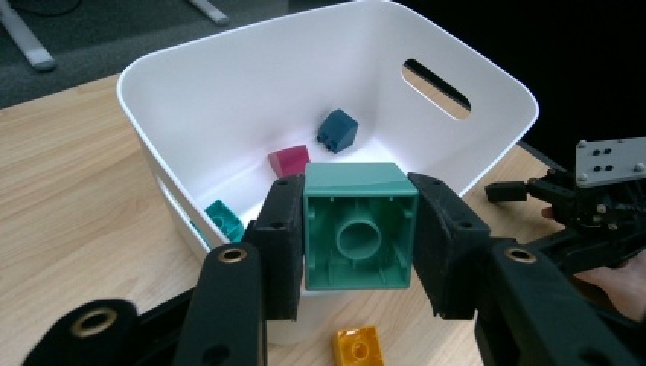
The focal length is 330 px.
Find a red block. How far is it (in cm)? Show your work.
Position in the image: (290, 159)
Endpoints: (271, 165), (307, 158)
Span in the image = √((307 − 271)² + (165 − 158)²) = 37 px
True span ≈ 3.6 cm
Depth = focal length × true span / span in the image = 330 × 3.6 / 37 = 32.1 cm
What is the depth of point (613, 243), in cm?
26.2
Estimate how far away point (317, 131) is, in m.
0.378
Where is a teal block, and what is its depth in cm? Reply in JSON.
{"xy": [360, 194], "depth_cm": 8.9}
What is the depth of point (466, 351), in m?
0.279
